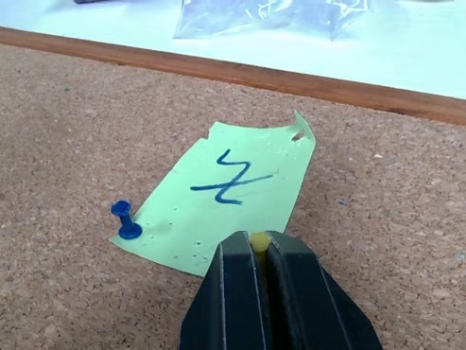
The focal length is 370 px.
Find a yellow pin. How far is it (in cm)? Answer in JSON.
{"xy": [259, 242], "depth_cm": 9.3}
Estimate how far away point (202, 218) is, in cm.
12.3
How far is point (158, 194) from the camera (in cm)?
13.2
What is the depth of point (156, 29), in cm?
26.9
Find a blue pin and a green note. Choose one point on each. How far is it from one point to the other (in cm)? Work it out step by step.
Blue pin: at (126, 221), depth ≈ 11.8 cm
Green note: at (221, 196), depth ≈ 13.0 cm
Offset across the image ≈ 3.2 cm
Depth offset = 13.0 - 11.8 = 1.2 cm
Distance = √(offset across the image² + depth offset²) = √(3.2² + 1.2²) = 3.4 cm
